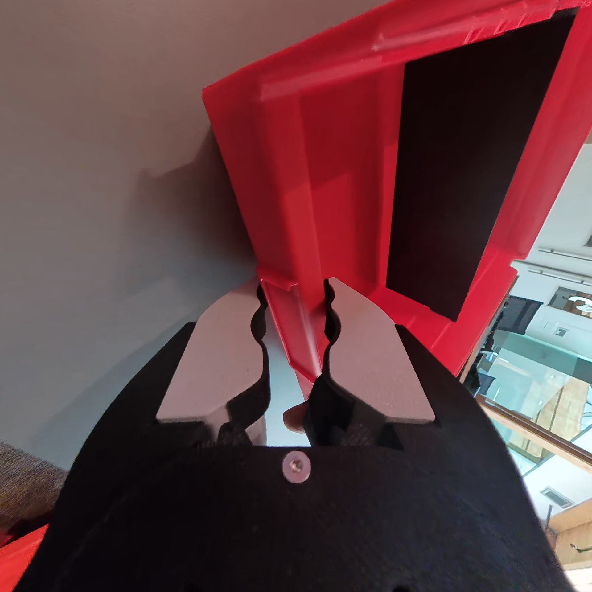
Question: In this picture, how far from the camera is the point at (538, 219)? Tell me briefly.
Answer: The distance between the lens and the point at (538, 219) is 0.264 meters.

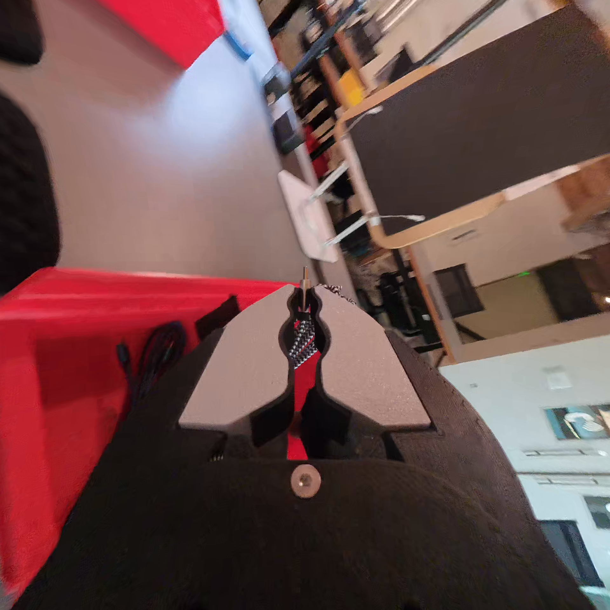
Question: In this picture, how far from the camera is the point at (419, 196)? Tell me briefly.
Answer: The distance between the lens and the point at (419, 196) is 0.497 meters.

